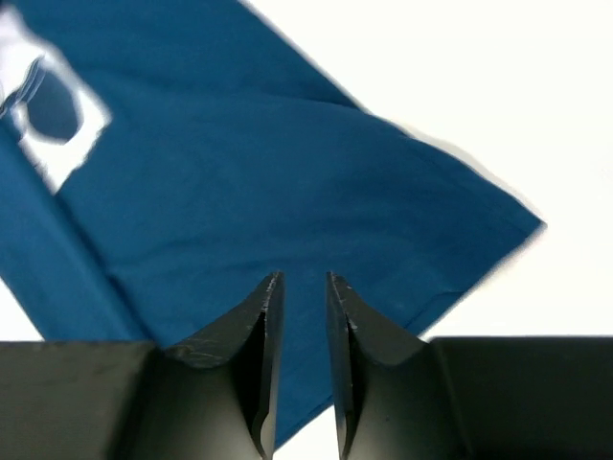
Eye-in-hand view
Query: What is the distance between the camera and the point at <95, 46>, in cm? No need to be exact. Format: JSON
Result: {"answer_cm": 29}
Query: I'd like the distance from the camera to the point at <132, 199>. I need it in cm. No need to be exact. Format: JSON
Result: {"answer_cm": 28}
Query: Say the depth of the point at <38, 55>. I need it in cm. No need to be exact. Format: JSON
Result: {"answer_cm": 31}
